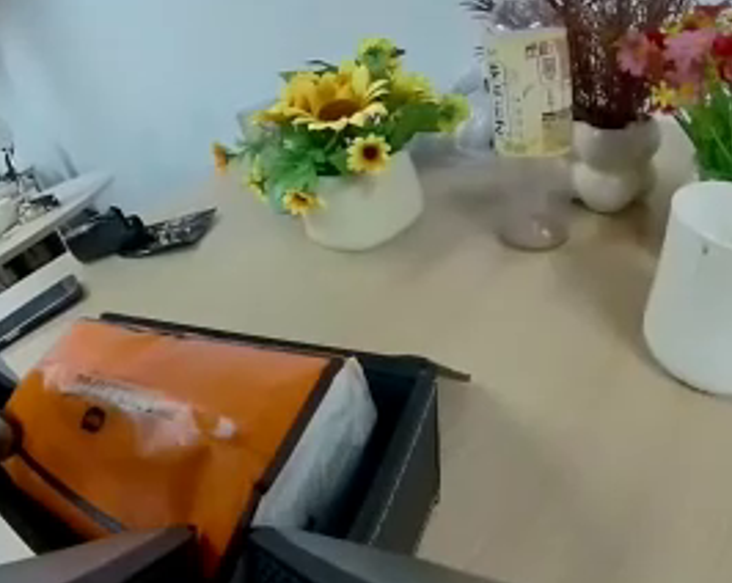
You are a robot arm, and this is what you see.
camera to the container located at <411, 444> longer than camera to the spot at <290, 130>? No.
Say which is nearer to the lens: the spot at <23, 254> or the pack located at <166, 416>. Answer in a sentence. The pack located at <166, 416> is closest.
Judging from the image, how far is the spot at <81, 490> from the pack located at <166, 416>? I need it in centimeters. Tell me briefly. About 4.3 cm, straight-line.
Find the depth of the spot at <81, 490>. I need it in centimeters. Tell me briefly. Around 10.9 cm.
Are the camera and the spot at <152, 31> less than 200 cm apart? Yes.
